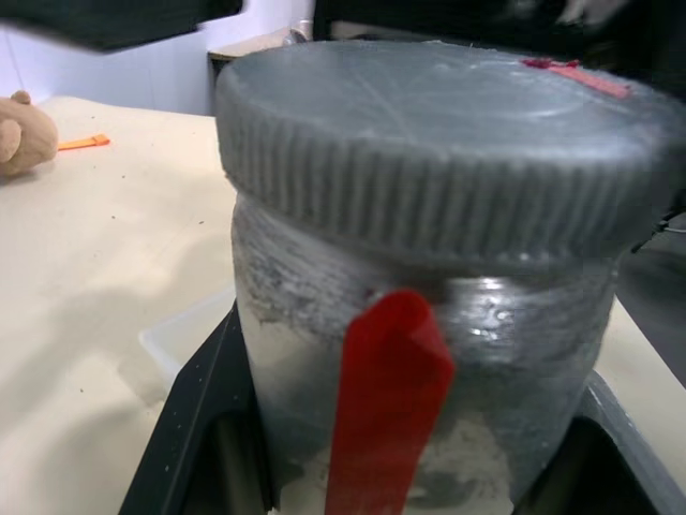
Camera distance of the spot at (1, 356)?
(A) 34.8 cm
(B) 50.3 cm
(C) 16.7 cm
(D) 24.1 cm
D
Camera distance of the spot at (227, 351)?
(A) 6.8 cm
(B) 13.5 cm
A
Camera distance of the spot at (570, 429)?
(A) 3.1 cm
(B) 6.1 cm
B
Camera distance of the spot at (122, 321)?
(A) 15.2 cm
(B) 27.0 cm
B
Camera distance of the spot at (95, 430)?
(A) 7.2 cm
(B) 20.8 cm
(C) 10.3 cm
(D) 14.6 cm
B
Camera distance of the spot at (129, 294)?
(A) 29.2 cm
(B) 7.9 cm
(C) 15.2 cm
A
